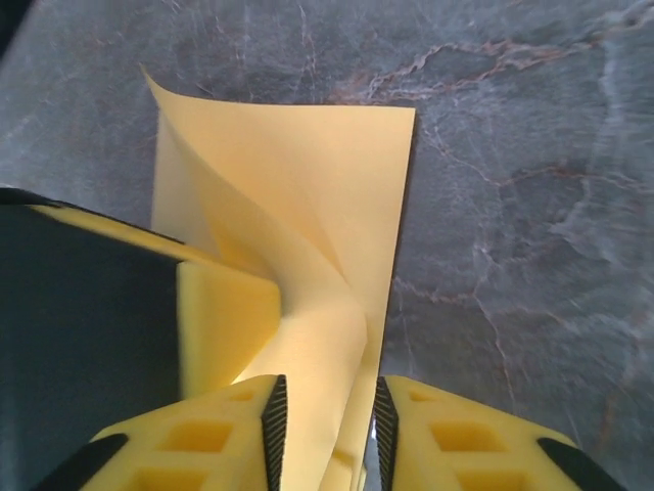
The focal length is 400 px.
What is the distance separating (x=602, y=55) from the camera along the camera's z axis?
0.081m

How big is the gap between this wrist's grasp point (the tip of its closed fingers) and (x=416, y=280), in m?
0.034

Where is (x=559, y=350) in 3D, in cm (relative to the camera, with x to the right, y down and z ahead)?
(5.1, 2.4, 8.8)

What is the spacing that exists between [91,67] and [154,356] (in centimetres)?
13.5

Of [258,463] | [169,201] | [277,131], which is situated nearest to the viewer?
[258,463]

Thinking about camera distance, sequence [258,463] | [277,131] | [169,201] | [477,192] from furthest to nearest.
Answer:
[169,201] → [277,131] → [477,192] → [258,463]

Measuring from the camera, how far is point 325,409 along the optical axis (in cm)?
11.7

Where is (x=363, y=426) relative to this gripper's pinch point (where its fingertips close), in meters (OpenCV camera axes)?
(0.009, 0.017, 0.019)

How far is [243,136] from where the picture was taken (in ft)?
0.410

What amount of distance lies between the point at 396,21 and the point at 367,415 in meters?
0.105

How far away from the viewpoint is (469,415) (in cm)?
7.1

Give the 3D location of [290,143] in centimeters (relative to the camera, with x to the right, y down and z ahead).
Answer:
(-1.2, -2.9, 11.7)

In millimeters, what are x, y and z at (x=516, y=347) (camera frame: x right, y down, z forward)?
(43, 24, 92)

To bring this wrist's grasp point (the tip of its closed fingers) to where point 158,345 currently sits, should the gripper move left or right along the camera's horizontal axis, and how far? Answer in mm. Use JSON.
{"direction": "left", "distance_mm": 36}

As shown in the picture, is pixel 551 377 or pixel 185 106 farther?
pixel 185 106

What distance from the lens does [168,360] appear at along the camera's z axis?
3.25 inches

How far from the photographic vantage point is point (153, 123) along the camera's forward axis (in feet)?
0.472

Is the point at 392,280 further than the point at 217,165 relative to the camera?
No

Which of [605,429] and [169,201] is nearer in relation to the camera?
[605,429]

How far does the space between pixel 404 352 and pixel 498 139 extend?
5.8cm

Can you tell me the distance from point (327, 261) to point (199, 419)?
0.055 meters

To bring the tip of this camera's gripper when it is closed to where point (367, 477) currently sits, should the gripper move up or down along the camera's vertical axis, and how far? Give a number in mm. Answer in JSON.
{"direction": "down", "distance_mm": 32}

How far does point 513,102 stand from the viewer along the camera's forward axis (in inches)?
3.50

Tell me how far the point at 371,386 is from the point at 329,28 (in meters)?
0.099

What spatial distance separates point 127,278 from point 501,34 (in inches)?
3.76

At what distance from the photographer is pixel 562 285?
0.087 meters

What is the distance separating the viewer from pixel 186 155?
5.40 inches
